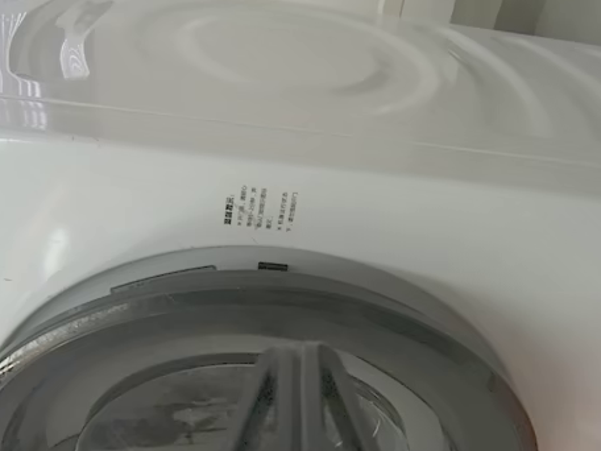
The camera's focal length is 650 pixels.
Input: Give the depth of the spot at (518,212) relative to the camera. Report lengths in meters. Format: JSON
Output: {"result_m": 0.416}
Input: Give the depth of the spot at (143,323) relative to the camera. Report lengths in meters. Format: JSON
Output: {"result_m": 0.404}
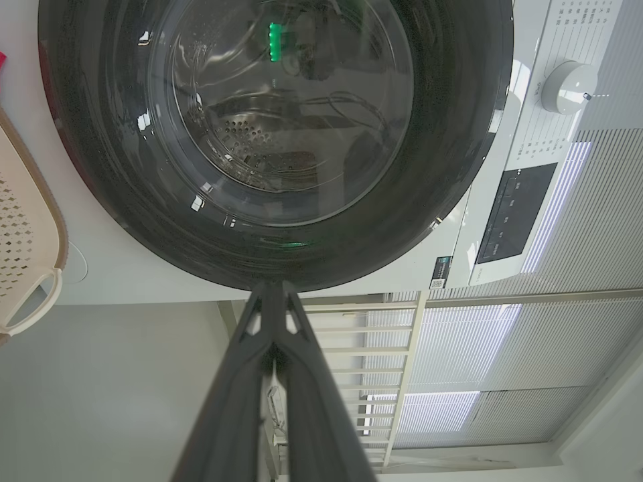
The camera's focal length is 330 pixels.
Input: Give the depth of the spot at (203,268) relative to the camera. Report lengths in meters. Format: JSON
Output: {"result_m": 0.433}
Input: Give the depth of the spot at (149,39) relative to the camera. Report lengths in meters. Format: JSON
Output: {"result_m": 0.315}
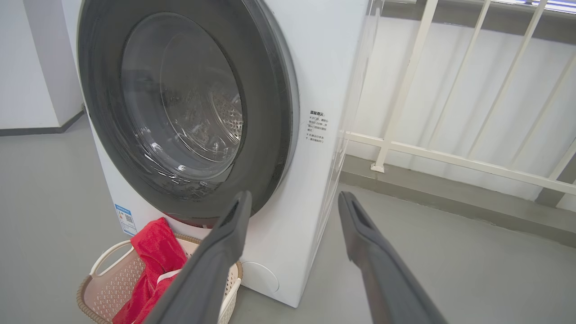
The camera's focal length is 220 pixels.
Input: Give the depth of the spot at (93,71) relative to the camera. Report lengths in meters. Format: JSON
Output: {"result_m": 0.418}
Input: Give the depth of the spot at (277,88) relative to the camera. Report lengths in meters. Format: JSON
Output: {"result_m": 0.284}
